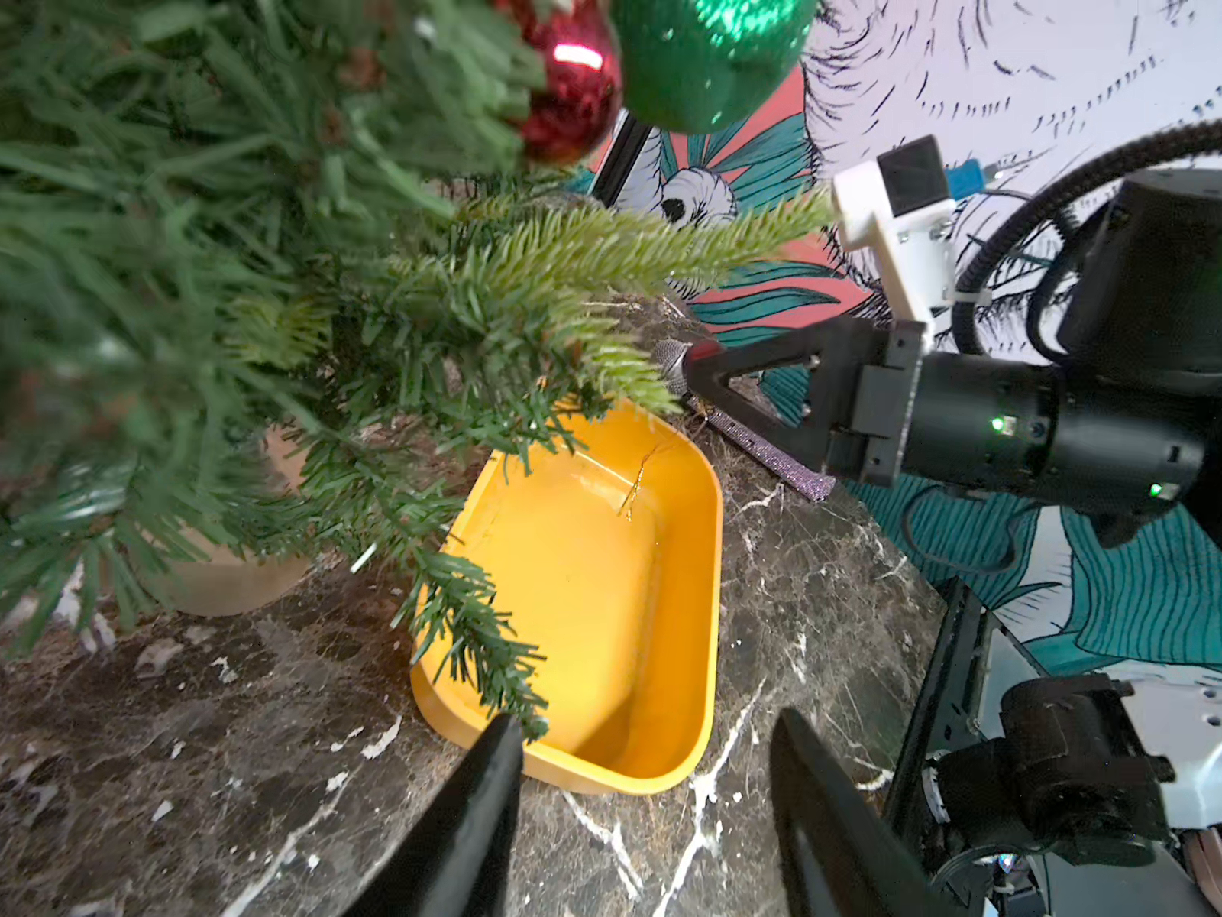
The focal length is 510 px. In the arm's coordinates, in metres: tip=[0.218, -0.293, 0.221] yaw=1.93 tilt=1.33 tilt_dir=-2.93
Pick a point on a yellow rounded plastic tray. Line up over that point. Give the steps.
Yellow rounded plastic tray: pixel (592, 539)
Going straight down, the gripper lands at: (391, 908)
Gap right in the picture ≈ 0.073 m
Gap up in the picture ≈ 0.203 m
Picture right, in the arm's axes = (cos(yaw), sin(yaw)) = (cos(1.93), sin(1.93)) = (-0.352, 0.936)
Picture up, in the arm's axes = (-sin(yaw), cos(yaw)) = (-0.936, -0.352)
Move = gap right × picture right + gap up × picture up = 0.073 × (-0.352, 0.936) + 0.203 × (-0.936, -0.352) = (-0.216, -0.003) m
Goal = tip + move = (0.218, -0.293) + (-0.216, -0.003) = (0.002, -0.296) m
Length of the move = √((-0.216)² + (-0.003)²) = 0.216 m
Lined up before moving (within 0.02 m)? 0.216 ≥ 0.02, so no
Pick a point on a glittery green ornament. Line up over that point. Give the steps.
Glittery green ornament: pixel (709, 55)
Going straight down, the gripper lands at: (391, 908)
Gap right in the picture ≈ -0.030 m (as if seen from straight overhead; perspective puts the point's pixel right of the landing spot)
Gap up in the picture ≈ 0.096 m
Picture right, in the arm's axes = (cos(yaw), sin(yaw)) = (cos(1.93), sin(1.93)) = (-0.352, 0.936)
Picture up, in the arm's axes = (-sin(yaw), cos(yaw)) = (-0.936, -0.352)
Move = gap right × picture right + gap up × picture up = -0.030 × (-0.352, 0.936) + 0.096 × (-0.936, -0.352) = (-0.079, -0.062) m
Goal = tip + move = (0.218, -0.293) + (-0.079, -0.062) = (0.139, -0.355) m
Length of the move = √((-0.079)² + (-0.062)²) = 0.100 m
Lined up before moving (within 0.02 m)? 0.100 ≥ 0.02, so no
